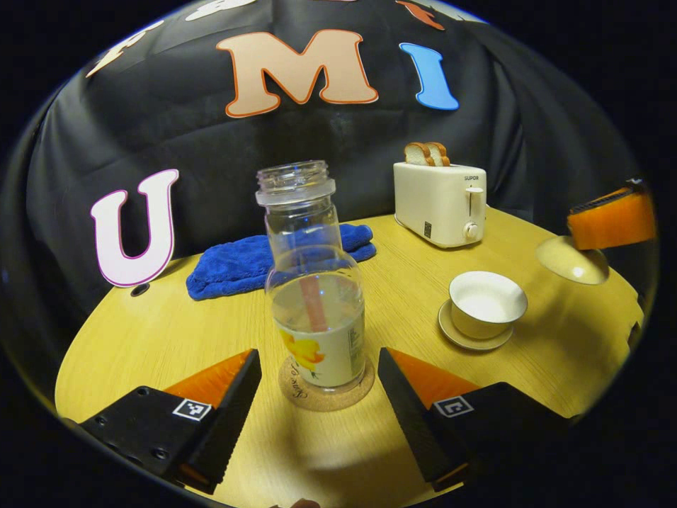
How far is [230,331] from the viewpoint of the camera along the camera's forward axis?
0.806ft

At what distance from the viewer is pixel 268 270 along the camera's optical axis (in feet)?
1.130

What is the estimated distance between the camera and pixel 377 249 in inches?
16.14

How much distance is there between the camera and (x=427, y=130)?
18.94 inches

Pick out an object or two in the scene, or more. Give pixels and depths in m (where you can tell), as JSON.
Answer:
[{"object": "lifted lid", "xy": [571, 259]}, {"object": "open teacup", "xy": [487, 302], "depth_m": 0.211}, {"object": "water bottle", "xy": [314, 297]}]

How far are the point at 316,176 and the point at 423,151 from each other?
367mm

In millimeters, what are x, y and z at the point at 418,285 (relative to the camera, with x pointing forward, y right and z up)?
(298, 112, -49)

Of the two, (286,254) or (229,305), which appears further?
(229,305)

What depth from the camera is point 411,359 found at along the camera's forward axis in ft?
0.392

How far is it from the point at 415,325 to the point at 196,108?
591 mm

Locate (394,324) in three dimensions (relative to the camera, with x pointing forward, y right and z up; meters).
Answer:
(0.236, 0.064, -0.089)

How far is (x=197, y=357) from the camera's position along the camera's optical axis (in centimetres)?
20.2

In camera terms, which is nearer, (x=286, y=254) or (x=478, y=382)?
(x=286, y=254)

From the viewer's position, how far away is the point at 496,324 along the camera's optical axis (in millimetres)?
160

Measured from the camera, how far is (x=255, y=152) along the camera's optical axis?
0.415 metres

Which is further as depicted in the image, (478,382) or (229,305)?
(229,305)

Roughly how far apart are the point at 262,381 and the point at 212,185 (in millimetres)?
449

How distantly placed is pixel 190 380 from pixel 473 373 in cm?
22.7
